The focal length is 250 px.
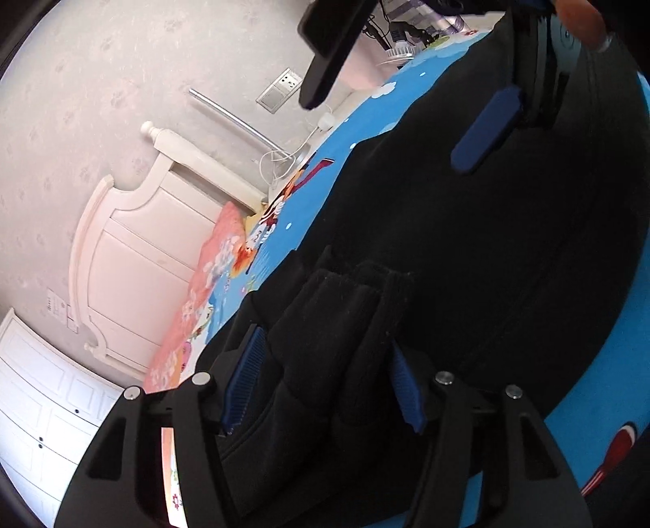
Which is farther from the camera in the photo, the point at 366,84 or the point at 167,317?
the point at 167,317

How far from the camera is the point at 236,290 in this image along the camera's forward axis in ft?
1.47

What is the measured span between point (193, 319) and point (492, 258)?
0.77 m

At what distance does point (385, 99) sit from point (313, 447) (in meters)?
0.50

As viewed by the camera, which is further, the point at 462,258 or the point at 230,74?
the point at 230,74

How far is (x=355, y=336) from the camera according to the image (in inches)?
4.41

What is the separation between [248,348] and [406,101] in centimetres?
39.1

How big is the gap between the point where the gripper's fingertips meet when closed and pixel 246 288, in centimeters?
30.8

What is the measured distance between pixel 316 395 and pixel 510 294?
101mm

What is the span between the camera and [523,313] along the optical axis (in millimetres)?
82

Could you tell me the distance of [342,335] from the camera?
0.373ft

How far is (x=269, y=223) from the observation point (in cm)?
48.9

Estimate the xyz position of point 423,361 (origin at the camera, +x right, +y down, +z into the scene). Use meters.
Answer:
(0.035, 0.033, 0.078)

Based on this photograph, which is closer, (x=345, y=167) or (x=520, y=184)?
(x=520, y=184)

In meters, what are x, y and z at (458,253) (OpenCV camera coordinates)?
(0.074, -0.008, 0.123)

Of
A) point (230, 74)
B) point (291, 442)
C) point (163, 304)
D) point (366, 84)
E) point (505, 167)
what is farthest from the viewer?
point (163, 304)

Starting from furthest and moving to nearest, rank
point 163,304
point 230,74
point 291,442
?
point 163,304 > point 230,74 > point 291,442

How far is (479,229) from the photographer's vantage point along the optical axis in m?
0.12

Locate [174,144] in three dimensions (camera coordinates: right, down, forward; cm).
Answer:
(-52.0, -42.7, 67.3)

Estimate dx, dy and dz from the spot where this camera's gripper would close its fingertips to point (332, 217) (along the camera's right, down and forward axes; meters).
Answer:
(0.008, -0.081, 0.094)

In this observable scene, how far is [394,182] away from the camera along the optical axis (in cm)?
18.6

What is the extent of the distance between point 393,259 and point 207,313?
586mm

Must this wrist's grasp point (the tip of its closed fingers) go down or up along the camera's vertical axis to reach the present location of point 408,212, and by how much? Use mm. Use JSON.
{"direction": "up", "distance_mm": 73}

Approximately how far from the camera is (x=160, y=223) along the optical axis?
2.692 ft

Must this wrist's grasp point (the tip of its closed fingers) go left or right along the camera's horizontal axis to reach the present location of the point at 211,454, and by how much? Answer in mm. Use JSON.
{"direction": "left", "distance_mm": 27}

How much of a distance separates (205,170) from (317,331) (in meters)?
0.83

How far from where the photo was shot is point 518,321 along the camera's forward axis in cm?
8.2
